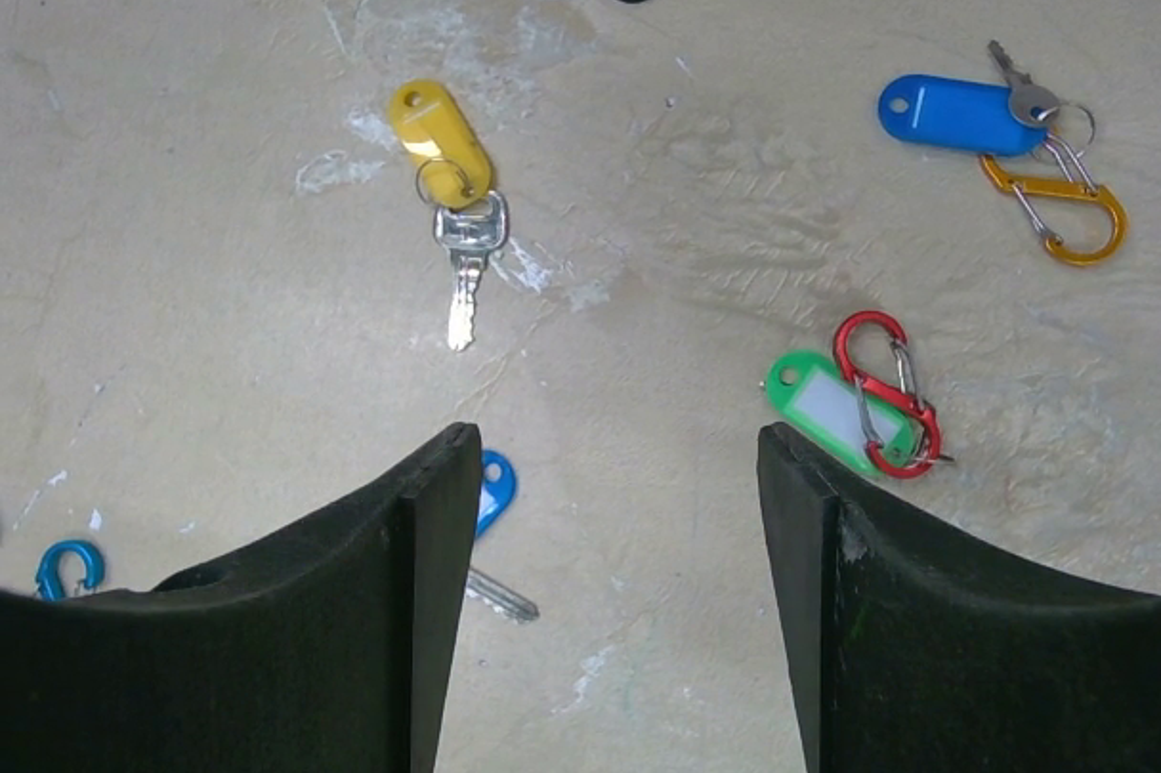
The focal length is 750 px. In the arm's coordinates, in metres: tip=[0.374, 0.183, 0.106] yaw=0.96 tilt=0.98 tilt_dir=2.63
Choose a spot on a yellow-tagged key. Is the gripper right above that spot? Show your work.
Yellow-tagged key: at (451, 163)
Going straight down, the gripper lands at: (667, 432)
Gap right in the image ≈ -0.068 m
Gap up in the image ≈ 0.088 m
Image right, in the arm's axes = (cos(yaw), sin(yaw)) = (cos(0.96), sin(0.96)) = (0.574, 0.819)
Image up, in the arm's axes = (-sin(yaw), cos(yaw)) = (-0.819, 0.574)
Move = gap right × image right + gap up × image up = -0.068 × (0.574, 0.819) + 0.088 × (-0.819, 0.574) = (-0.111, -0.005) m
New position = tip + move = (0.374, 0.183) + (-0.111, -0.005) = (0.263, 0.178) m
Distance to move = √((-0.111)² + (-0.005)²) = 0.111 m
Lined up (within 0.02 m)? 0.111 ≥ 0.02, so no
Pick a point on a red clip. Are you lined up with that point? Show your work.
Red clip: at (906, 397)
Going straight down, the gripper lands at: (667, 432)
Gap right in the image ≈ 0.072 m
Gap up in the image ≈ 0.010 m
Image right, in the arm's axes = (cos(yaw), sin(yaw)) = (cos(0.96), sin(0.96)) = (0.574, 0.819)
Image up, in the arm's axes = (-sin(yaw), cos(yaw)) = (-0.819, 0.574)
Move = gap right × image right + gap up × image up = 0.072 × (0.574, 0.819) + 0.010 × (-0.819, 0.574) = (0.033, 0.065) m
New position = tip + move = (0.374, 0.183) + (0.033, 0.065) = (0.407, 0.248) m
Distance to move = √(0.033² + 0.065²) = 0.073 m
Lined up (within 0.02 m)? 0.073 ≥ 0.02, so no
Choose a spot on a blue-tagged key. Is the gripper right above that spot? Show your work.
Blue-tagged key: at (923, 109)
Going straight down, the gripper lands at: (667, 432)
Gap right in the image ≈ 0.080 m
Gap up in the image ≈ 0.098 m
Image right, in the arm's axes = (cos(yaw), sin(yaw)) = (cos(0.96), sin(0.96)) = (0.574, 0.819)
Image up, in the arm's axes = (-sin(yaw), cos(yaw)) = (-0.819, 0.574)
Move = gap right × image right + gap up × image up = 0.080 × (0.574, 0.819) + 0.098 × (-0.819, 0.574) = (-0.034, 0.122) m
New position = tip + move = (0.374, 0.183) + (-0.034, 0.122) = (0.340, 0.305) m
Distance to move = √((-0.034)² + 0.122²) = 0.127 m
Lined up (within 0.02 m)? 0.127 ≥ 0.02, so no
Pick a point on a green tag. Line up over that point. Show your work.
Green tag: at (808, 392)
Going straight down, the gripper lands at: (667, 432)
Gap right in the image ≈ 0.044 m
Gap up in the image ≈ 0.012 m
Image right, in the arm's axes = (cos(yaw), sin(yaw)) = (cos(0.96), sin(0.96)) = (0.574, 0.819)
Image up, in the arm's axes = (-sin(yaw), cos(yaw)) = (-0.819, 0.574)
Move = gap right × image right + gap up × image up = 0.044 × (0.574, 0.819) + 0.012 × (-0.819, 0.574) = (0.015, 0.043) m
New position = tip + move = (0.374, 0.183) + (0.015, 0.043) = (0.389, 0.226) m
Distance to move = √(0.015² + 0.043²) = 0.046 m
Lined up already (within 0.02 m)? 0.046 ≥ 0.02, so no
